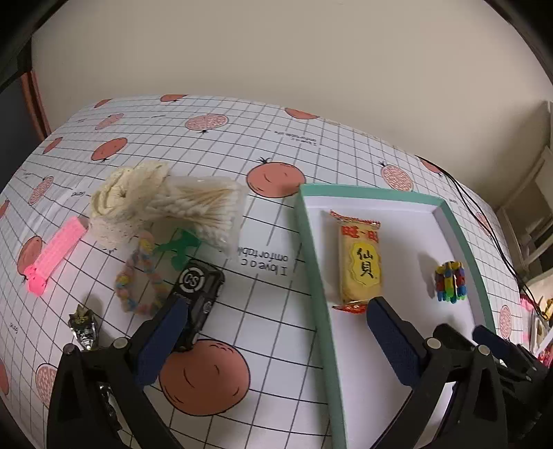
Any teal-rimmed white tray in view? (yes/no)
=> yes
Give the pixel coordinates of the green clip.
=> column 180, row 247
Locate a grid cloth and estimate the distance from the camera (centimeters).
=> column 266, row 311, 14.9 centimeters
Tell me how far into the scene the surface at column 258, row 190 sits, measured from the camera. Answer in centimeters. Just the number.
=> 22.0
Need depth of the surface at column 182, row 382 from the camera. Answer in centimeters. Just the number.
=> 11.0
